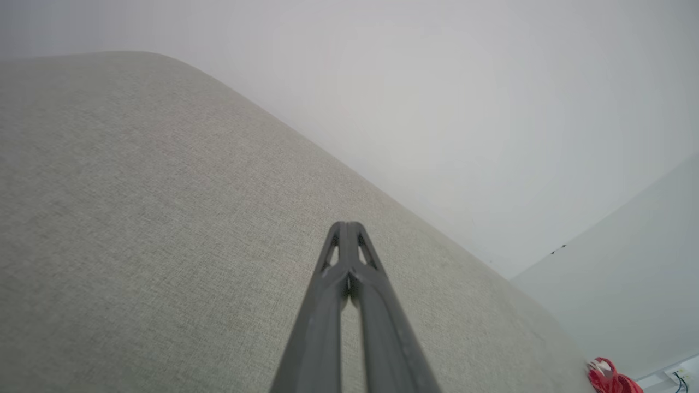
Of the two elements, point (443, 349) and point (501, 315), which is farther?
point (501, 315)

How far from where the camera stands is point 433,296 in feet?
1.057

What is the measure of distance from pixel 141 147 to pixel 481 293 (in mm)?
468

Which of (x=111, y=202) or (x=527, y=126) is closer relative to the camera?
(x=111, y=202)

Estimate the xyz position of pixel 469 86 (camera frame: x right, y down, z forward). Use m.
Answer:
(0.255, -0.212, 0.559)

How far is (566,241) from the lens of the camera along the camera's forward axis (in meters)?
0.735

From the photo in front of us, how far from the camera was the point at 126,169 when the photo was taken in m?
0.216

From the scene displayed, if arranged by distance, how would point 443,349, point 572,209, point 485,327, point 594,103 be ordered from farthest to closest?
point 572,209 → point 594,103 → point 485,327 → point 443,349

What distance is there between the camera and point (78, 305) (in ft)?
0.465

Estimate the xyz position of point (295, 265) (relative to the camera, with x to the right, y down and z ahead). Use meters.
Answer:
(-0.047, 0.069, 0.240)

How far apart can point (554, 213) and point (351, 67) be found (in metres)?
0.638

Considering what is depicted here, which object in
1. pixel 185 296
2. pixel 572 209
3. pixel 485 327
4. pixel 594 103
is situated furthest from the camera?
pixel 572 209

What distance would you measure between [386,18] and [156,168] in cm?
47.9

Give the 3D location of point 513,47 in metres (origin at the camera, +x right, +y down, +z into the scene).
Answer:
(0.323, -0.274, 0.516)

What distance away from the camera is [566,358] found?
1.420ft

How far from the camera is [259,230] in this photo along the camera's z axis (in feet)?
0.806

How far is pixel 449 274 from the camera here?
38.7 centimetres

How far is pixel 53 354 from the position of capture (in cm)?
12.4

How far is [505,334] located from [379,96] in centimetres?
48.1

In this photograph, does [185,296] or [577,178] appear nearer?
[185,296]

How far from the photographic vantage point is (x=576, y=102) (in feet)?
1.820

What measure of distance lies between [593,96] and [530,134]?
0.451 feet

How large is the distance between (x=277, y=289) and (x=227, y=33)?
549 mm
